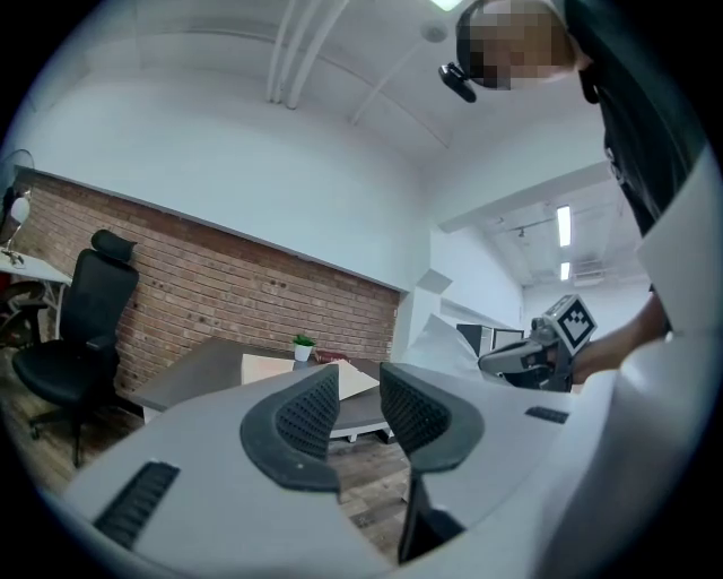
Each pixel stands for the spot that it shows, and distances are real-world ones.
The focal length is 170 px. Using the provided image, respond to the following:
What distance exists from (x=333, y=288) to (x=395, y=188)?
1.268 metres

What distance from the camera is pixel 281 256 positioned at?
116.4 centimetres

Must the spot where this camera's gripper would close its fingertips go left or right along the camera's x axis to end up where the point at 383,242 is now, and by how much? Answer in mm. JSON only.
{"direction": "right", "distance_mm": 190}

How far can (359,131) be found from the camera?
152.5 centimetres

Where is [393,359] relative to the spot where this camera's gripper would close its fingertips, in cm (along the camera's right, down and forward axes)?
(29.9, 66.1, 141.7)

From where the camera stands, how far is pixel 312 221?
116.7 centimetres

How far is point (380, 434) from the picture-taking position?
129.3cm

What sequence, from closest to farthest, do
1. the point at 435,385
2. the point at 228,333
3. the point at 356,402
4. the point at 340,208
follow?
1. the point at 435,385
2. the point at 356,402
3. the point at 228,333
4. the point at 340,208

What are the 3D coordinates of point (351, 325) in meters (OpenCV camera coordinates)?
(-0.080, 0.343, 1.394)

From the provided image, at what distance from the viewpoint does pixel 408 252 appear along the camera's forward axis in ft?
5.388

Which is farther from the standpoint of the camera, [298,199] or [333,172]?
[333,172]

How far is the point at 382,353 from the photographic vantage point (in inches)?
59.89

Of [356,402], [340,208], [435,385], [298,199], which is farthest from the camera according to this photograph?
[340,208]

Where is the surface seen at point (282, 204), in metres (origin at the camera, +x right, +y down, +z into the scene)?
(-0.547, -0.558, 1.065)

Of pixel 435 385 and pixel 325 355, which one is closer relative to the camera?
pixel 435 385

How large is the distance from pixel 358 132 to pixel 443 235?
4.821 ft

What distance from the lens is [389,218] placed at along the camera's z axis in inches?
61.44

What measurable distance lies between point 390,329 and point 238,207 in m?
1.580

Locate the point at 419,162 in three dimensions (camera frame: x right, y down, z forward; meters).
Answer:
(0.772, -1.616, 1.915)

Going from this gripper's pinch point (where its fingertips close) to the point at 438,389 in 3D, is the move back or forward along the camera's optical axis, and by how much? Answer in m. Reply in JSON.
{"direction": "back", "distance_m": 0.037}

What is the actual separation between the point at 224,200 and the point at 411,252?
1.627m

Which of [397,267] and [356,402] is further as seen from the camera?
[397,267]

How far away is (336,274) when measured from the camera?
1373 millimetres

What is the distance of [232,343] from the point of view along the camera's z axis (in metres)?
0.889

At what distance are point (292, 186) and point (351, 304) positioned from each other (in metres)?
1.043

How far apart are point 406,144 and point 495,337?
2.793m

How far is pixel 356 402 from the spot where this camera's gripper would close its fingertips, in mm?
612
